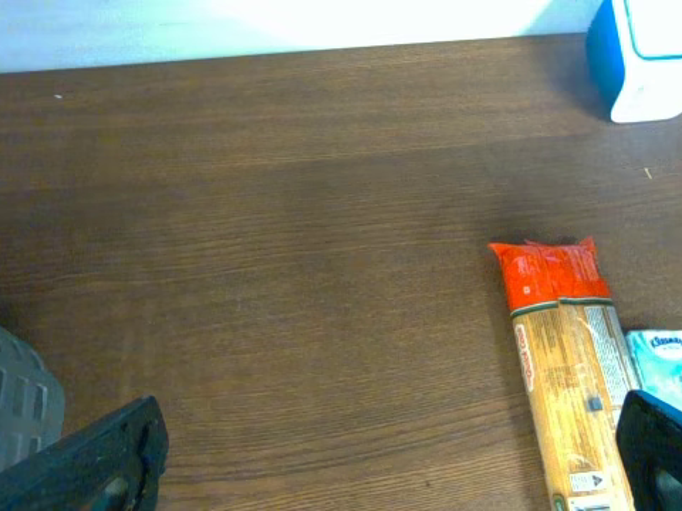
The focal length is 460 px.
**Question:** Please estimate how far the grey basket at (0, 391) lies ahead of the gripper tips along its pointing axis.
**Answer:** Around 127 mm forward.

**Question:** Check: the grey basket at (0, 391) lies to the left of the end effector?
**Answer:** yes

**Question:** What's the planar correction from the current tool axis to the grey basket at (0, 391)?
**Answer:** It's 223 mm left and 110 mm down in the gripper's frame.

